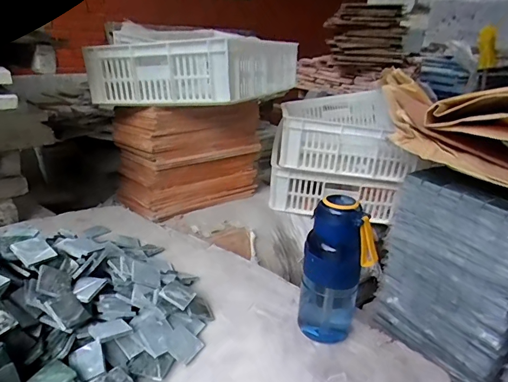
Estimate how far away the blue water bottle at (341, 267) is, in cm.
61.8
